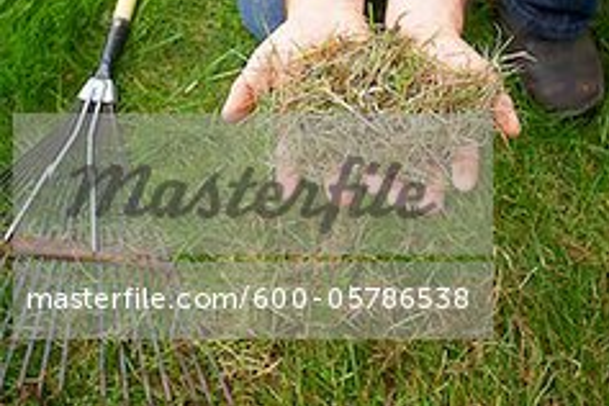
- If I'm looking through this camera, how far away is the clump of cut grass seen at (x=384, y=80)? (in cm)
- 150.9 cm
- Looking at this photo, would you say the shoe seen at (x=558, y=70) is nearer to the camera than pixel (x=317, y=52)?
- No
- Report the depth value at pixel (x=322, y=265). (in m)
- 1.739 m
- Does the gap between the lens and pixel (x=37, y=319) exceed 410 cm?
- No
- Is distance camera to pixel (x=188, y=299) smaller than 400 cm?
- Yes
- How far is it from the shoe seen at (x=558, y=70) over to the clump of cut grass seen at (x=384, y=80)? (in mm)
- 435 mm
